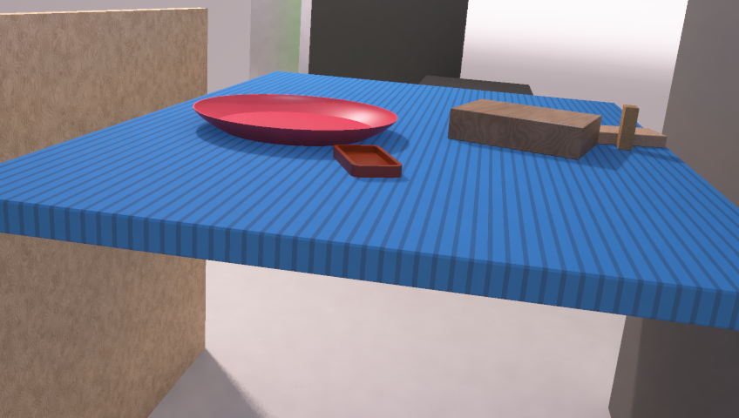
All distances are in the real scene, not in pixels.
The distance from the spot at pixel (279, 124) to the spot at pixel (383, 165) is 26.3 centimeters.
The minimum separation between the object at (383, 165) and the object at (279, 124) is 1.7 centimeters.
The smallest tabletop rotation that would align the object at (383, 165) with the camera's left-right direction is 75°.
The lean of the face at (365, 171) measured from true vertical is 0°.
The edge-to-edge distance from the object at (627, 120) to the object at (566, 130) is 2.7 centimeters.
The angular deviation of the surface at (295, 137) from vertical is 53°.
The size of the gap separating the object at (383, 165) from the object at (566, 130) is 17.6 centimeters.
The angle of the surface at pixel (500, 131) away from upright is 0°.
